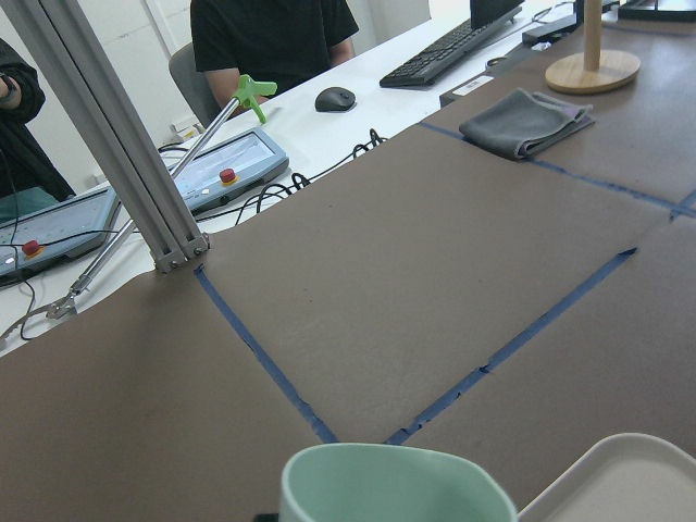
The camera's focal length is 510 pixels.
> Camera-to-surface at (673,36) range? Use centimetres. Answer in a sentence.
In this image, the depth of the surface at (673,36) is roughly 80.2 centimetres.
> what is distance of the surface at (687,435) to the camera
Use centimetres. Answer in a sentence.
The picture puts the surface at (687,435) at a depth of 32.4 centimetres.
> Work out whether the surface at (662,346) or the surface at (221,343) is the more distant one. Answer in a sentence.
Comparing the surface at (662,346) with the surface at (221,343), the object at greater depth is the surface at (221,343).
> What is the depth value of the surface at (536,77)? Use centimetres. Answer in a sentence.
The estimated depth of the surface at (536,77) from the camera is 80.7 centimetres.
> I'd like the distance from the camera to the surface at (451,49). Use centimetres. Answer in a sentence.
Relative to the camera, the surface at (451,49) sits at a depth of 124.3 centimetres.
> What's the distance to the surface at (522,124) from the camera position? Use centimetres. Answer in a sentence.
Looking through the camera, the surface at (522,124) is about 67.1 centimetres away.
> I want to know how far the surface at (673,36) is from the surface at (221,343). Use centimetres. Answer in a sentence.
Measured in 3D, the distance from the surface at (673,36) to the surface at (221,343) is 83.8 centimetres.
